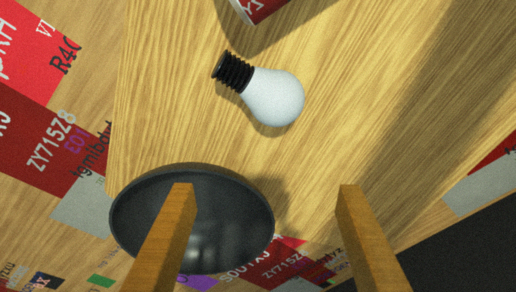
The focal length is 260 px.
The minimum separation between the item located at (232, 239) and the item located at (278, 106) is 5.6 centimetres.
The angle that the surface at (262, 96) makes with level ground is 24°.
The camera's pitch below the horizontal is 55°.
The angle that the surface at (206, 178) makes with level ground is 4°.
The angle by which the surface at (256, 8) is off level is 36°.
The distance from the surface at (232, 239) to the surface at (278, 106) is 20.8 centimetres.
